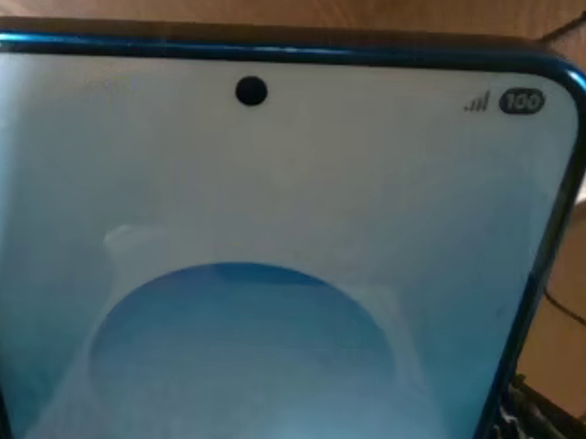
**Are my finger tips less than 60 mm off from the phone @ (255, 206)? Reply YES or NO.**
YES

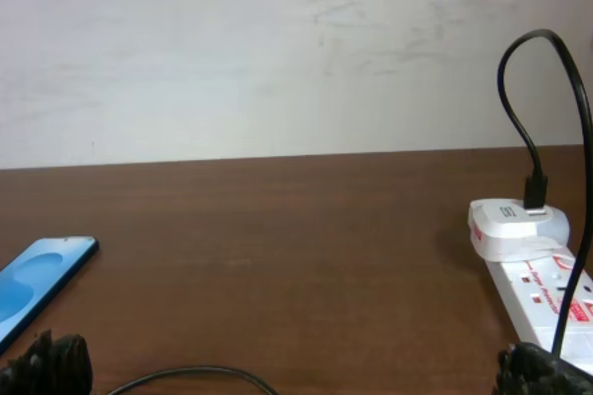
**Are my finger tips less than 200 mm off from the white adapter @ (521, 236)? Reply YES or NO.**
NO

